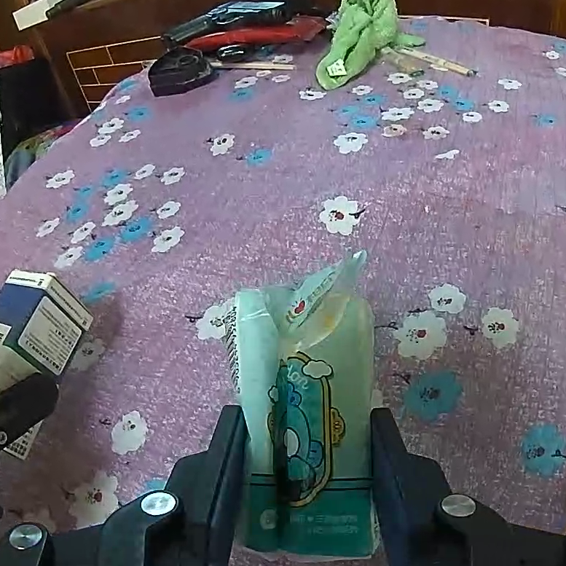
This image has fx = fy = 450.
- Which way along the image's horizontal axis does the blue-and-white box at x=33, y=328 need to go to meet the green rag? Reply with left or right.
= right
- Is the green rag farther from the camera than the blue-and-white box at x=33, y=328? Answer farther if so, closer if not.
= farther
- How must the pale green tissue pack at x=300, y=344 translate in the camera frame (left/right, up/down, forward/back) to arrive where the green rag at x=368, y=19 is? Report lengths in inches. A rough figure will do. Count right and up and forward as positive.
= [+3, +11, +10]
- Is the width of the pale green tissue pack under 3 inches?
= yes
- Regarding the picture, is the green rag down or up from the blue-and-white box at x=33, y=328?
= up
